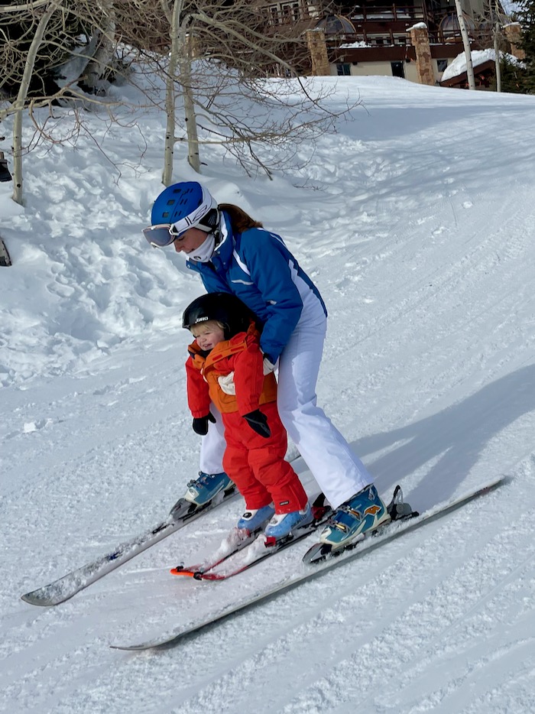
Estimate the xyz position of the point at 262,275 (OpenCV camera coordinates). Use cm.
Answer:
(-2, -34, 314)

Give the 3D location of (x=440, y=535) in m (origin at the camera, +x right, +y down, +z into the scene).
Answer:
(0.72, 0.74, 3.14)

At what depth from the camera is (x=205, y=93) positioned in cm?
1209

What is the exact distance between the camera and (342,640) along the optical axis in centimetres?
259

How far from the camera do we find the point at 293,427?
3.30 m

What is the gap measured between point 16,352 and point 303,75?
6587 millimetres

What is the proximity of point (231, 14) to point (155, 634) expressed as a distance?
10869mm

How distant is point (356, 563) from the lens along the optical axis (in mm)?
3090

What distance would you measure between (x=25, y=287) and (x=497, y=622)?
6905 millimetres

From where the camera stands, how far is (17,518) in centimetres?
425

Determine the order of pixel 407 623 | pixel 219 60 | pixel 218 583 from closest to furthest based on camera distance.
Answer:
pixel 407 623, pixel 218 583, pixel 219 60

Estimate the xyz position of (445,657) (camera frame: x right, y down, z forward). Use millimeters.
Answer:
(556, 935, 2369)

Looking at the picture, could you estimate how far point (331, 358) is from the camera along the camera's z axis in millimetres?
5855

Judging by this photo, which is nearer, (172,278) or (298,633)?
(298,633)

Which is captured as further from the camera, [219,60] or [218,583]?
[219,60]

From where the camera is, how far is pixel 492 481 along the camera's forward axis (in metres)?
3.41

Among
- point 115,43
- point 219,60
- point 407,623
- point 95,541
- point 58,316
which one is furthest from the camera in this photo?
point 219,60

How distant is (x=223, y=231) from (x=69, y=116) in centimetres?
1129

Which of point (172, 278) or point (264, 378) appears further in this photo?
point (172, 278)

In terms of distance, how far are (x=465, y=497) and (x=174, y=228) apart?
5.58ft

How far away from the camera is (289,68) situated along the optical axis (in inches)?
396

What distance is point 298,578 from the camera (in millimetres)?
2990

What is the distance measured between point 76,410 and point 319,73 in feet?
85.2
